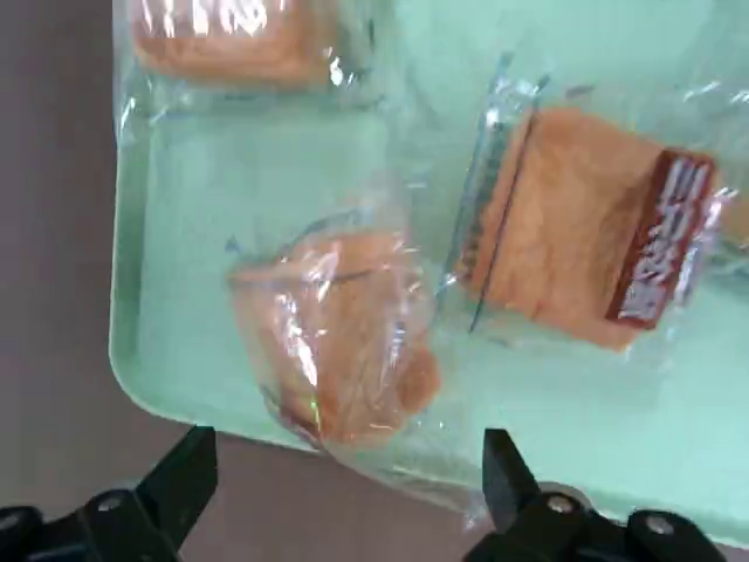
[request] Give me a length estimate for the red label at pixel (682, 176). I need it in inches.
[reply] ~2.5 in.
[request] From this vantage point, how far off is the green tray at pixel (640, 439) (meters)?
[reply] ~0.226 m.
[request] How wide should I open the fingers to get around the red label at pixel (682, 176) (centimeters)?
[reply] ~1.8 cm.
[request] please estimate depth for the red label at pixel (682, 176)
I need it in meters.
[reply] ~0.153 m.
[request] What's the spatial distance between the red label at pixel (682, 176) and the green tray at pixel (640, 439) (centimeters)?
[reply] ~13.9 cm.
